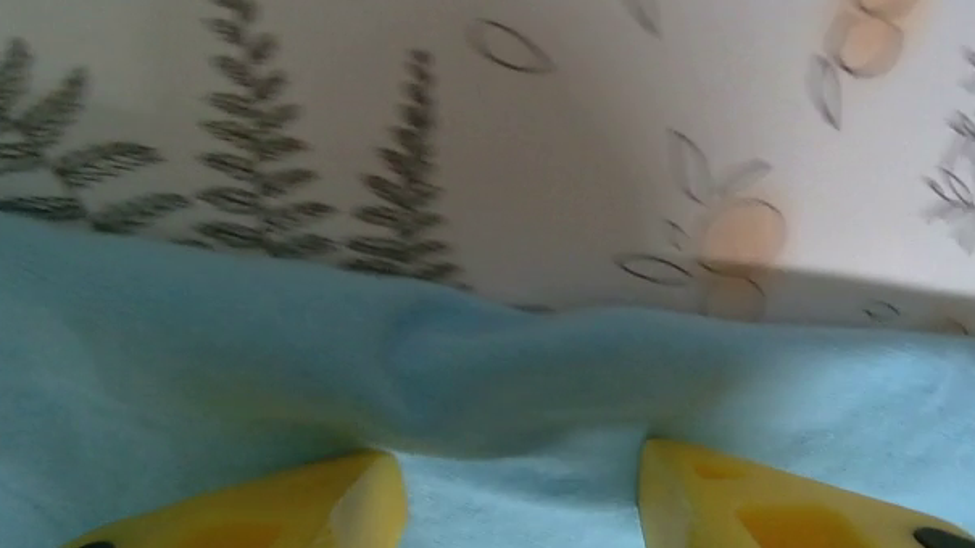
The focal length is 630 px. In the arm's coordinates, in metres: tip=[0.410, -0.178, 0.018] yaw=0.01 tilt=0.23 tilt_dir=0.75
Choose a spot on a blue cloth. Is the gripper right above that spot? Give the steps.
Blue cloth: at (153, 374)
Where the gripper would land: (509, 469)
Error right in the picture ≈ -0.045 m
Error up in the picture ≈ 0.022 m
Picture right, in the arm's axes = (cos(yaw), sin(yaw)) = (cos(0.01), sin(0.01)) = (1.000, 0.010)
Picture up, in the arm's axes = (-sin(yaw), cos(yaw)) = (-0.010, 1.000)
Move = error right * picture right + error up * picture up = -0.045 * (1.000, 0.010) + 0.022 * (-0.010, 1.000) = (-0.045, 0.022) m
New position = tip + move = (0.410, -0.178) + (-0.045, 0.022) = (0.365, -0.156) m
Distance to move = sqrt((-0.045)^2 + 0.022^2) = 0.050 m
Lined up (within 0.02 m)? 0.050 >= 0.02, so no
